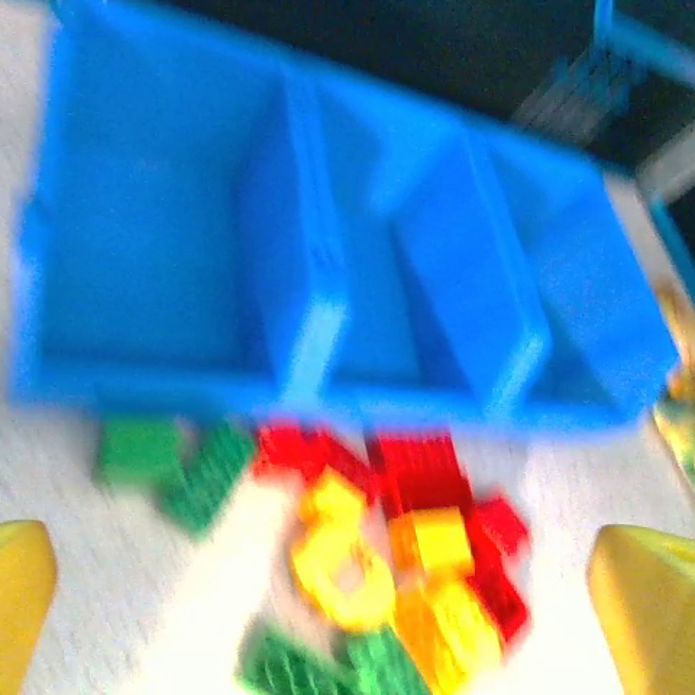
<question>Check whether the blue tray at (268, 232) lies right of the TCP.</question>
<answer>No.</answer>
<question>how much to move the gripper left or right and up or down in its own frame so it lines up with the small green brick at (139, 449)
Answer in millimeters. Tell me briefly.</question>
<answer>Move 97 mm to the left and 115 mm down.</answer>
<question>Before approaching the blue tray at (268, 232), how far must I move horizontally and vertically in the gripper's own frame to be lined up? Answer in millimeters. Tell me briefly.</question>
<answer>Move 35 mm to the left and 29 mm down.</answer>
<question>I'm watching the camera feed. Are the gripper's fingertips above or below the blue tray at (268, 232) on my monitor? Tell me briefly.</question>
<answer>In the 2D image, the gripper's fingertips are below the blue tray at (268, 232).</answer>
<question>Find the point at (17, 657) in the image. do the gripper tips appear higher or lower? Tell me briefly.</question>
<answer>The gripper tips are higher in the image.</answer>
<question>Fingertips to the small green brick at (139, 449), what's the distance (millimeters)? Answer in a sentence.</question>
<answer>The small green brick at (139, 449) sits 232 mm from the gripper's fingertips.</answer>
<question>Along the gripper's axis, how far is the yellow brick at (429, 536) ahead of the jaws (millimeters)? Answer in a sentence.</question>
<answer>Along the tool axis, the yellow brick at (429, 536) sits beyond the tool tip by 197 mm.</answer>
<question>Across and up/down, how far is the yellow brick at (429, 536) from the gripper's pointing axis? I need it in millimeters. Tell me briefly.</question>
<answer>Go 70 mm to the right and 196 mm down.</answer>
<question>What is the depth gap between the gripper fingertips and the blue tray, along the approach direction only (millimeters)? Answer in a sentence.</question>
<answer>Projected onto the approach axis, the distance from the fingertips to the blue tray comes to 298 mm.</answer>
